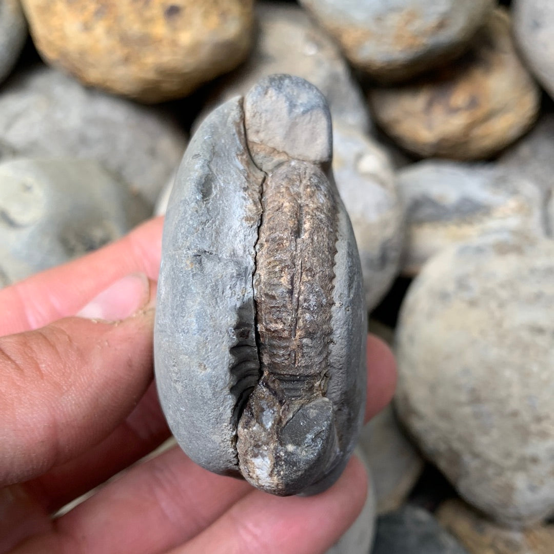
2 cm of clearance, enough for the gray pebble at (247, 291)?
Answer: No.
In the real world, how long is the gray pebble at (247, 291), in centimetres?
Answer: It's about 7.3 cm long.
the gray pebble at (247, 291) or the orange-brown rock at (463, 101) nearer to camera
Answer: That would be the gray pebble.
